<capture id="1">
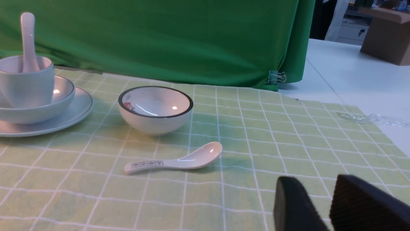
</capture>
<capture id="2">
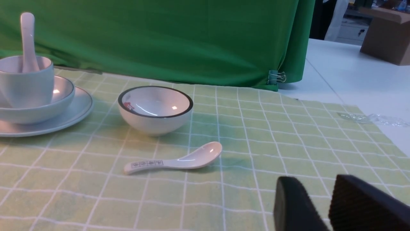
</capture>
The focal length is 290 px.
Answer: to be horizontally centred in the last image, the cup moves right.
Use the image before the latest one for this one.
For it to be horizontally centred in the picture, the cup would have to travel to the right.
